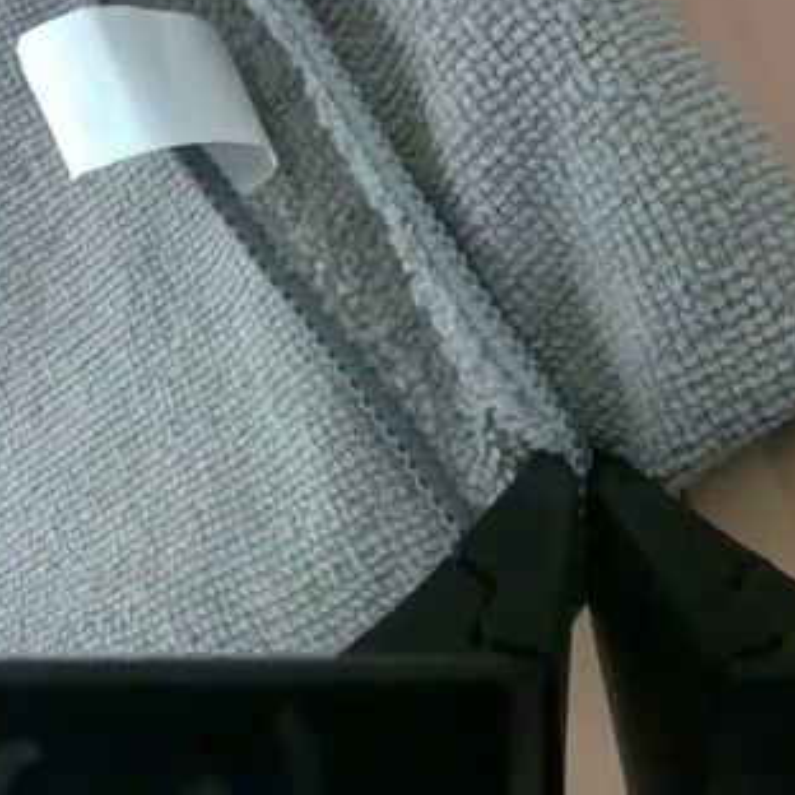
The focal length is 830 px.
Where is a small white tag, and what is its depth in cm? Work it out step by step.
Location: (131, 72)
Opposite edges: (60, 146), (236, 66)
Size in the image = √((236 - 60)² + (146 - 66)²) = 193 px
Actual size ≈ 2.8 cm
Distance = focal length · actual size / size in the image = 830 · 2.8 / 193 = 12.0 cm
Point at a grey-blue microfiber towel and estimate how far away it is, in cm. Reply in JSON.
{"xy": [115, 414], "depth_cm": 12.9}
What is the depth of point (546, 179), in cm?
10.2
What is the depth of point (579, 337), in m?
0.101
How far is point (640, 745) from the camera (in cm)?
7.8
